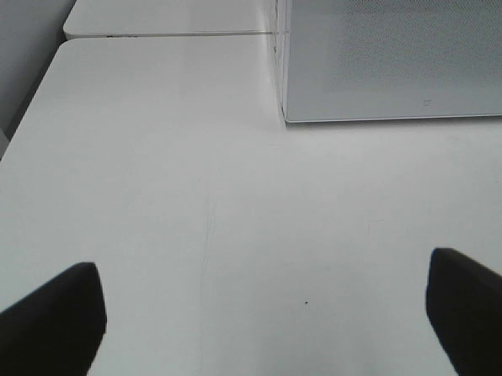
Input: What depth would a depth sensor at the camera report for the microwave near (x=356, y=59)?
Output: It's roughly 468 mm from the lens.
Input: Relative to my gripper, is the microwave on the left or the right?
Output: right
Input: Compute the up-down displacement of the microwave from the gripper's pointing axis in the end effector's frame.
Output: Roughly 37 mm up.
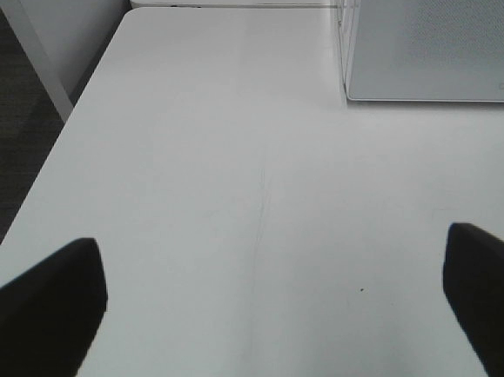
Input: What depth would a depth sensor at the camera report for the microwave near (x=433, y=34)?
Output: It's roughly 467 mm from the lens.
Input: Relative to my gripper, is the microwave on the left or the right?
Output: right
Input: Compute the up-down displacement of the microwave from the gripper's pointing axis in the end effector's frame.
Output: Roughly 30 mm up.
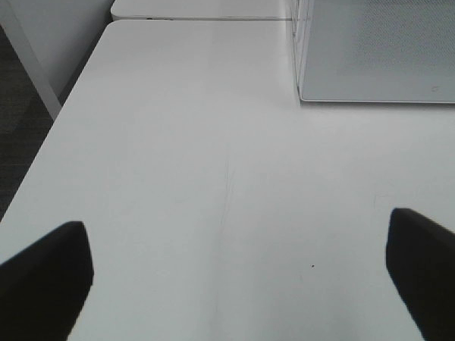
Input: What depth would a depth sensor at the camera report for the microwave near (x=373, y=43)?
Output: It's roughly 455 mm from the lens.
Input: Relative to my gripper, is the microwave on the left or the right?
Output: right
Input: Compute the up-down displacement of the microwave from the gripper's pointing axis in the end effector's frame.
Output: Roughly 32 mm up.
